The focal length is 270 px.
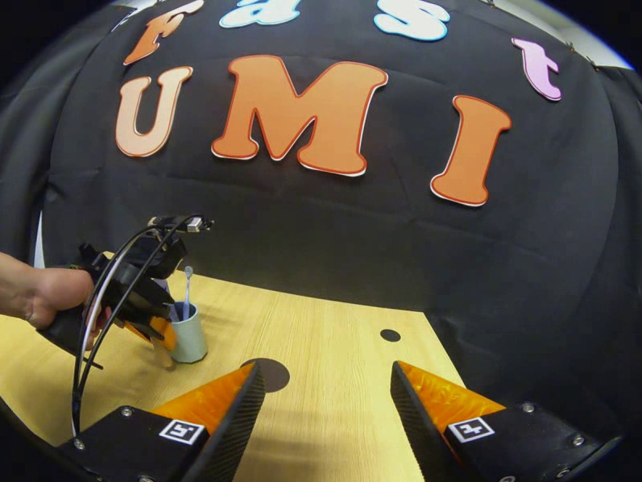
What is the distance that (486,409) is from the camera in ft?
0.230

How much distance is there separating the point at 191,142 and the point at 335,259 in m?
0.507

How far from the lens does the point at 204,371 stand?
364mm

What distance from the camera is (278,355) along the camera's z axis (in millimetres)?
450

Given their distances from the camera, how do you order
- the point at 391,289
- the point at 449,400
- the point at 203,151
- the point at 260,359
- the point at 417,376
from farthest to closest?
the point at 391,289 → the point at 203,151 → the point at 260,359 → the point at 417,376 → the point at 449,400

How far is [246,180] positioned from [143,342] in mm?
469

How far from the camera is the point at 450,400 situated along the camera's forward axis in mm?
85

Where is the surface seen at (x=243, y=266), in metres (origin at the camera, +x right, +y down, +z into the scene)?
(-0.211, 0.077, 0.678)

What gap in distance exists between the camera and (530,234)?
1.722ft

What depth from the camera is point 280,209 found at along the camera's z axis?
0.606 metres

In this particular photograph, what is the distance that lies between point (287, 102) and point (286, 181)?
21.4cm

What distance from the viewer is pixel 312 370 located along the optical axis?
424 millimetres

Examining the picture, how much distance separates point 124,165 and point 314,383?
0.792 m

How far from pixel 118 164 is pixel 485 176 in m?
0.983

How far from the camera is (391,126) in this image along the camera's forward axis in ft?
1.642

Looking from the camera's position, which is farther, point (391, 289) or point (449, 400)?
point (391, 289)

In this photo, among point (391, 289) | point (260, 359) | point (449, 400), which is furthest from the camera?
point (391, 289)

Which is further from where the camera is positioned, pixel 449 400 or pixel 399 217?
pixel 399 217

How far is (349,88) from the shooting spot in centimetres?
47.4

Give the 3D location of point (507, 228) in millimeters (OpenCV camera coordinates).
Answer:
(479, -45, 539)

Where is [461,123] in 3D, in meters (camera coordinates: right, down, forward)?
(0.317, -0.310, 0.469)

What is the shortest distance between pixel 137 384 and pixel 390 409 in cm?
43.6

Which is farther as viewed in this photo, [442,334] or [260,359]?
[442,334]
